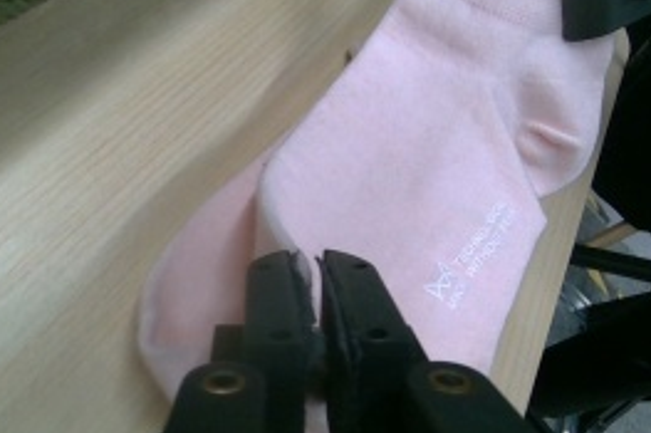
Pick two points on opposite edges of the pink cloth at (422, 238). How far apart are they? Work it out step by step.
Real span ≈ 8.5 cm
Endpoints: (299, 126), (506, 314)
Span in the image = √((506 − 299)² + (314 − 126)²) = 280 px
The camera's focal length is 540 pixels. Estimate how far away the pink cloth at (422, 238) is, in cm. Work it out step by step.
Distance = focal length × real span ÷ span in the image = 540 × 8.5 ÷ 280 = 16.4 cm
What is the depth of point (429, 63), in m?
0.173
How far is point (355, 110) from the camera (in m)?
0.166
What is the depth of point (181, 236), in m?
0.131
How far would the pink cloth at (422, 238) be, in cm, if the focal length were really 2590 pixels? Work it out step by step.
Distance = focal length × real span ÷ span in the image = 2590 × 8.5 ÷ 280 = 78.6 cm
